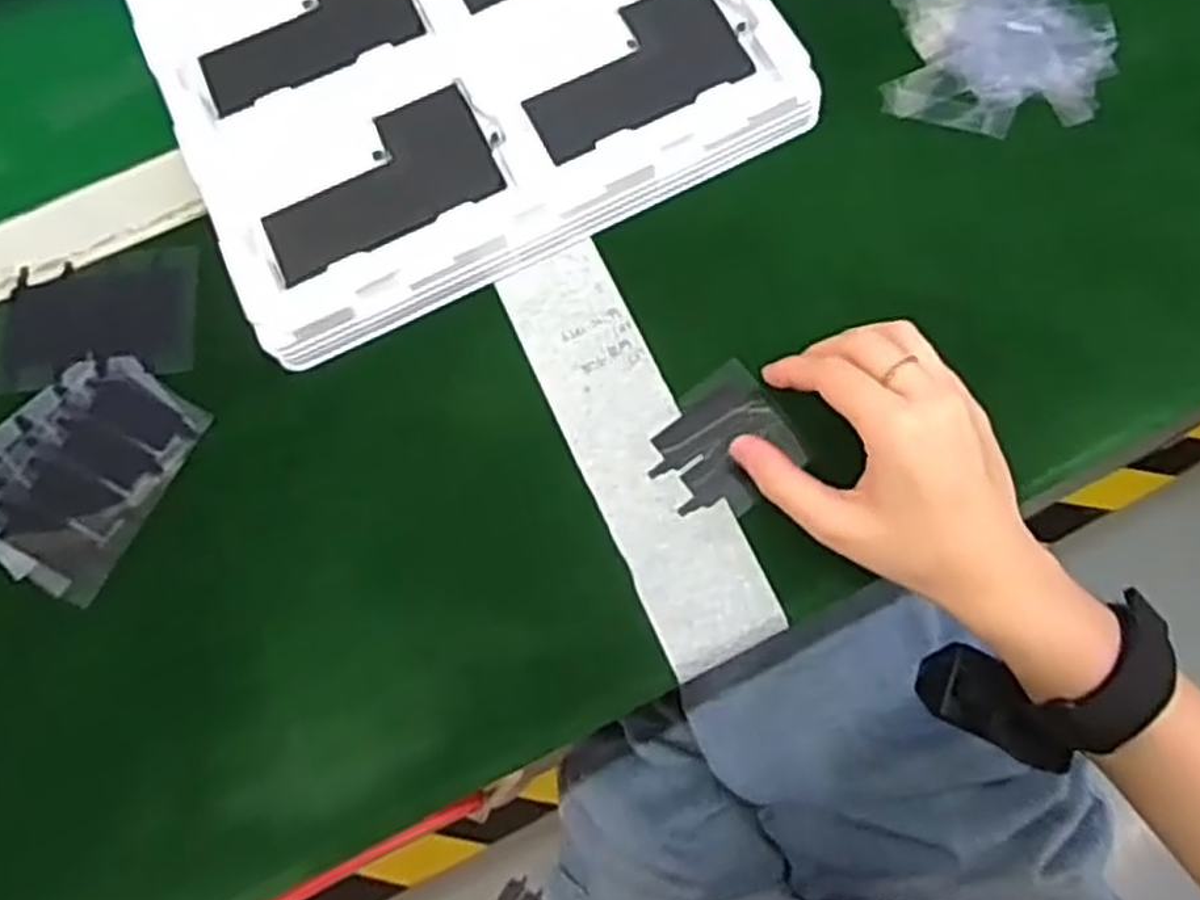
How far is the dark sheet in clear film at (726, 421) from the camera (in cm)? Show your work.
Edge pixels: (653, 478), (764, 387)
Physical size ≈ 6.3 cm
Size in the image = sqrt((764 - 653)^2 + (478 - 387)^2) = 144 px
Focal length ≈ 940 px
Distance from the camera = focal length * physical size / size in the image = 940 * 6.3 / 144 = 41.1 cm
